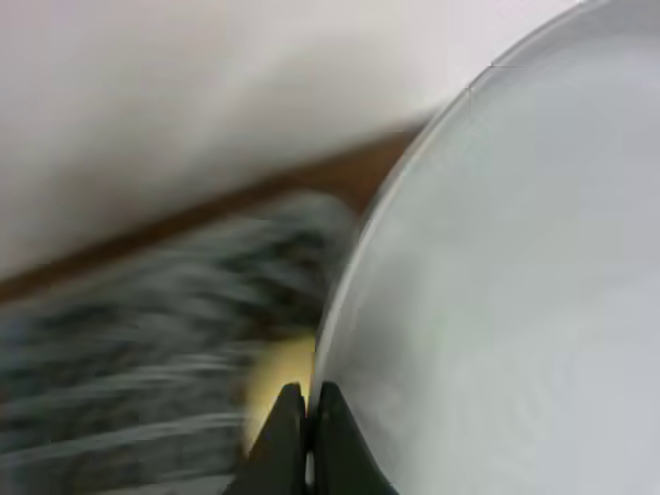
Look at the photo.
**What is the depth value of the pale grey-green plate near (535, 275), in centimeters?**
13.6 cm.

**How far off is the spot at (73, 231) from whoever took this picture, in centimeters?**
58.7 cm.

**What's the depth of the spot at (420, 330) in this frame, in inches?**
4.9 in.

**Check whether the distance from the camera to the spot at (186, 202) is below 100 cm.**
Yes.

